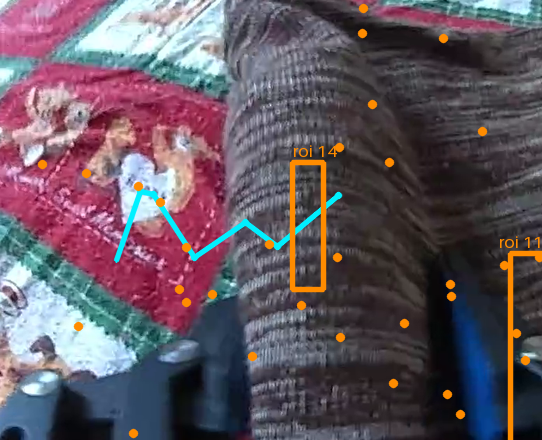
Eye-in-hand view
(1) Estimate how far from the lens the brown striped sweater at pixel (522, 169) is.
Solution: Approximately 11.7 cm.
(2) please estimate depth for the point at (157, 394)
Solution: Approximately 7.4 cm.
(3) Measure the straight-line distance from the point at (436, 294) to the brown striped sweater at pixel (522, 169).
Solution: Approximately 4.8 cm.
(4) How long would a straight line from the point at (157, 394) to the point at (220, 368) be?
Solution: Approximately 1.4 cm.
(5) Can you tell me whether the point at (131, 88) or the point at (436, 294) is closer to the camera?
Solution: The point at (436, 294).
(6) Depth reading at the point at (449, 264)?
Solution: Approximately 10.1 cm.
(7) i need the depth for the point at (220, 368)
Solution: Approximately 8.3 cm.
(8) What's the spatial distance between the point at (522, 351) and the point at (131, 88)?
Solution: Approximately 17.7 cm.
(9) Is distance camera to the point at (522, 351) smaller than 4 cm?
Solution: No.
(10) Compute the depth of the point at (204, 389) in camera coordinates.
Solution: Approximately 8.1 cm.
